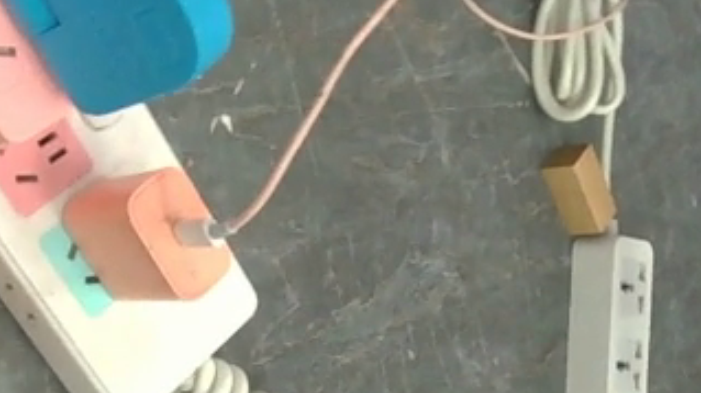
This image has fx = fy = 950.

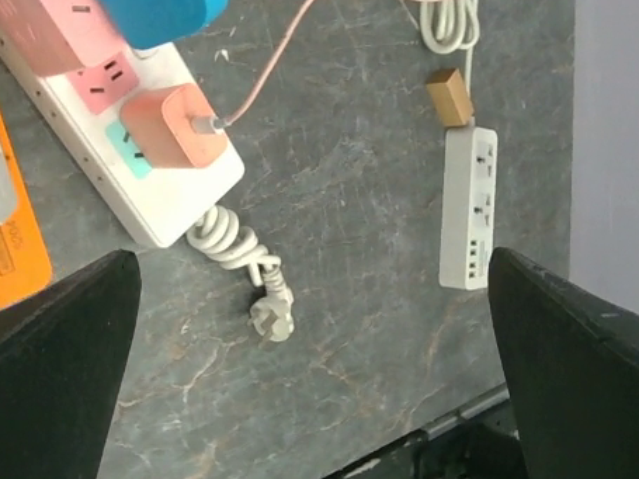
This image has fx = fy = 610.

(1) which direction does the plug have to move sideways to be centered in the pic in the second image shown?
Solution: Right
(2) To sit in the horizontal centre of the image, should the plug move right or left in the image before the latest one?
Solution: Right
